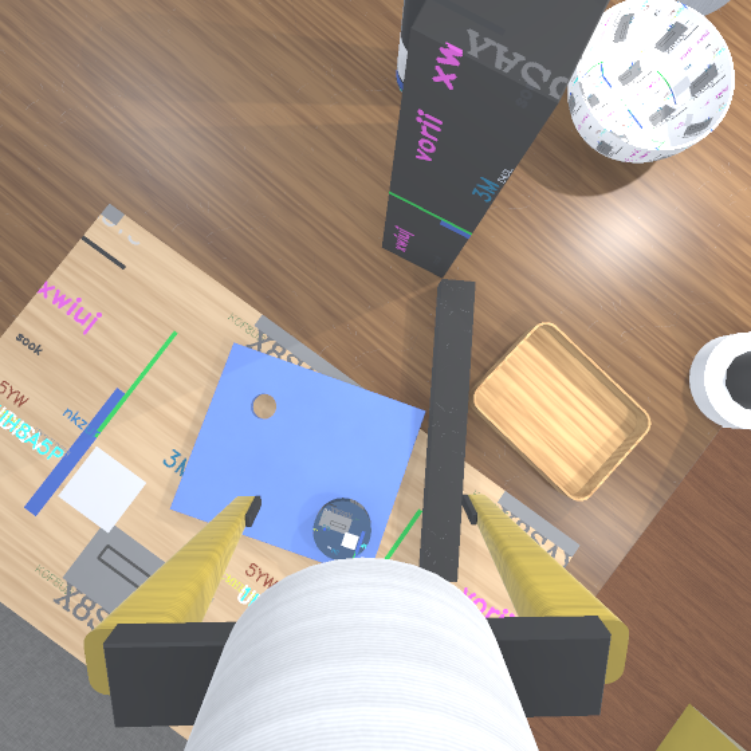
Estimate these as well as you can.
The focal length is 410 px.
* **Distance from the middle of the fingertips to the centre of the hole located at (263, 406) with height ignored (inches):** 3.7 in
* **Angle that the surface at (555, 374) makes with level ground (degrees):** 0°
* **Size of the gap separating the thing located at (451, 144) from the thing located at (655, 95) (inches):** 2.0 in
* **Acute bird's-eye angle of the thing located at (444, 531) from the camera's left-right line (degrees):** 86°
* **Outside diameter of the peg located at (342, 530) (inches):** 2.0 in
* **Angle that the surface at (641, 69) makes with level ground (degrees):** 41°
